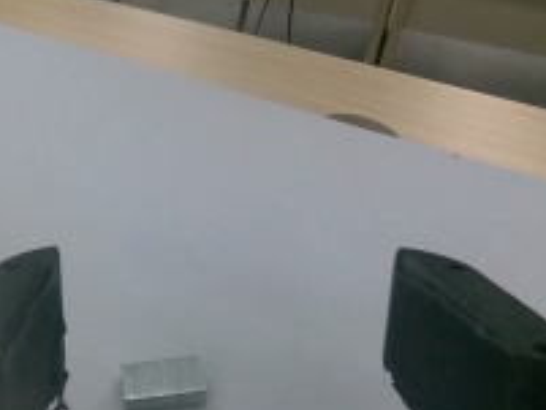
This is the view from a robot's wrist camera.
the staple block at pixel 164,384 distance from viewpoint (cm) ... 16
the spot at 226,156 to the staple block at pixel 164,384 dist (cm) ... 12
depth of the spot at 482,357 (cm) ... 8
